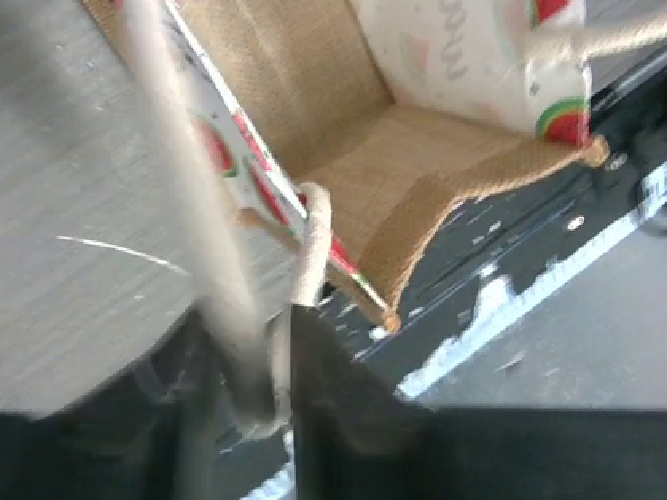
[INFO] L/R offset to the bag at (x=389, y=93): right: 8 cm
[INFO] gripper advance to level with the bag at (x=389, y=93): 23 cm
